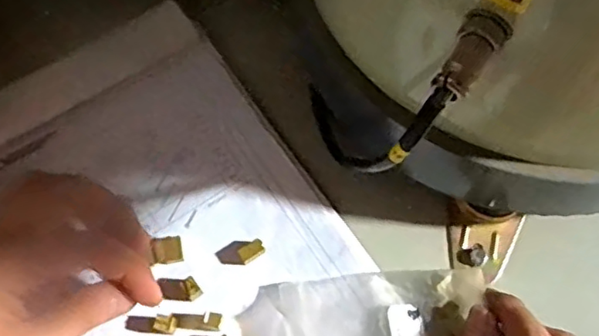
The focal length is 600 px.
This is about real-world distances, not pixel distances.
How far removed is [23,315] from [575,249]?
347mm

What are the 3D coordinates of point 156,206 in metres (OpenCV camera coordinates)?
(-0.087, 0.023, 0.362)

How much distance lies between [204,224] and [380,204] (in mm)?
108

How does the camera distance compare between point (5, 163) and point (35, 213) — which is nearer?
point (35, 213)

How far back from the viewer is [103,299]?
0.989ft

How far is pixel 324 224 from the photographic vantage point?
1.169 feet

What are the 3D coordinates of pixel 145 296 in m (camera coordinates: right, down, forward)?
(-0.080, 0.066, 0.308)

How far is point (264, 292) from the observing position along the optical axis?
343mm

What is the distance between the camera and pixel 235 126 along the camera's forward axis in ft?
1.258

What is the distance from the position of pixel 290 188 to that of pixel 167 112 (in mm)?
94

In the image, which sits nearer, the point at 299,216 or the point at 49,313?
the point at 49,313

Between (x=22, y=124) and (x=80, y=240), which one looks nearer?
(x=80, y=240)

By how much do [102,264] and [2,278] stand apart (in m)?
0.045

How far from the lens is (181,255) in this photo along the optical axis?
1.153 ft

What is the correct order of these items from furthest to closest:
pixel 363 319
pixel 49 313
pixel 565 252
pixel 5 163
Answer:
pixel 565 252 > pixel 5 163 > pixel 363 319 > pixel 49 313

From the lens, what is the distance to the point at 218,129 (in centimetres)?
38.2

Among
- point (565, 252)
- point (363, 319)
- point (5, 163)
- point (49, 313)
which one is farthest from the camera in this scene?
point (565, 252)

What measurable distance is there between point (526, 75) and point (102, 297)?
0.811 ft

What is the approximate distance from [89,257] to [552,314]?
0.945ft

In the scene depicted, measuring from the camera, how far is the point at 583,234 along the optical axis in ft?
1.367

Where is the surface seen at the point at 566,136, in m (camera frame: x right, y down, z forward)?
(0.139, -0.016, 0.312)

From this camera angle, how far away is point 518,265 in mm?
421

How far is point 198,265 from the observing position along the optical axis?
350 millimetres
